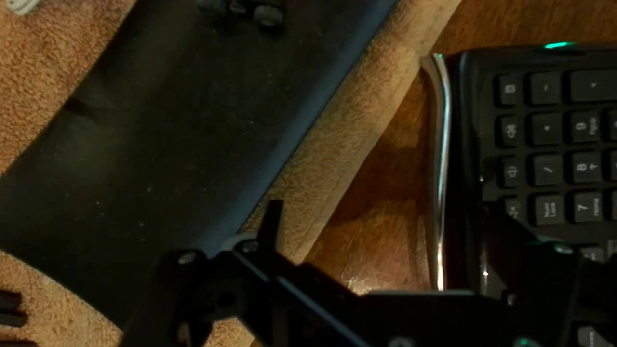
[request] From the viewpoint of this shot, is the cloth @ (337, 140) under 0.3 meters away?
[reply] yes
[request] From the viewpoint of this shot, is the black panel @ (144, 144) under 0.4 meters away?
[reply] yes
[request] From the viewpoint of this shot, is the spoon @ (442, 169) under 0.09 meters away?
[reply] no
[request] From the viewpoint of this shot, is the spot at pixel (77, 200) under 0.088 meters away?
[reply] no
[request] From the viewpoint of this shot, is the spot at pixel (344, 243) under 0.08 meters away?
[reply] no
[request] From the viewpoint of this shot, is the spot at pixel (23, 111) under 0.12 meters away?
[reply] no
